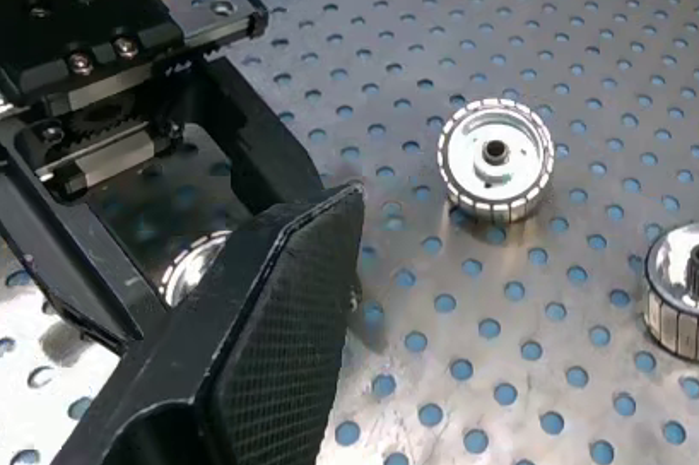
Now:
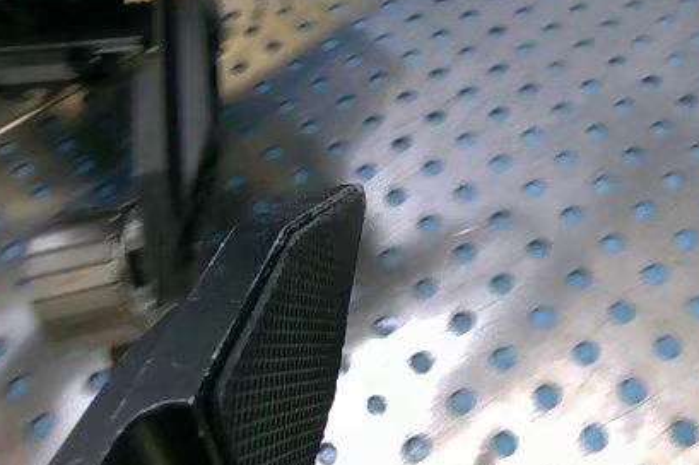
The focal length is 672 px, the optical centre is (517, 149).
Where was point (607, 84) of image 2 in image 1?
[394, 89]
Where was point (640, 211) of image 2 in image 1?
[429, 197]
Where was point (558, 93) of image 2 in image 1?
[348, 99]
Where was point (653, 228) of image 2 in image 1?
[442, 210]
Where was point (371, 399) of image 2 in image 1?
hidden
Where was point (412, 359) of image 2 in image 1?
hidden
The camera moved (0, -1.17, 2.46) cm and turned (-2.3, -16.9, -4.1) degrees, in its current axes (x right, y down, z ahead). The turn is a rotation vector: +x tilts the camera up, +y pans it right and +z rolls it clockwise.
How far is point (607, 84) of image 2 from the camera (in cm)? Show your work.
Match in image 1: (394, 89)
Lens distortion: small
Corrected for the turn = (394, 89) rotated by (2.3, 16.9, 4.1) degrees = (599, 61)
Shift in y = 61 - 84 = -23 px
Pixels from centre = 61 - 149 = -88 px
Depth = (focal length * move down - pixels from centre * move ahead) / shift = (672 * (-1.17) - (-88) * 2.46) / (-23) = (-786.24 - (-216.48)) / (-23) = -569.76 / (-23) = 24.8 cm
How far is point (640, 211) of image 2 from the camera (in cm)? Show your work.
Match in image 1: (429, 197)
Lens distortion: small
Corrected for the turn = (429, 197) rotated by (2.3, 16.9, 4.1) degrees = (626, 171)
Shift in y = 171 - 211 = -40 px
Pixels from centre = 171 - 149 = 22 px
Depth = (focal length * move down - pixels from centre * move ahead) / shift = (672 * (-1.17) - 22 * 2.46) / (-40) = (-786.24 - 54.12) / (-40) = -840.36 / (-40) = 21.0 cm
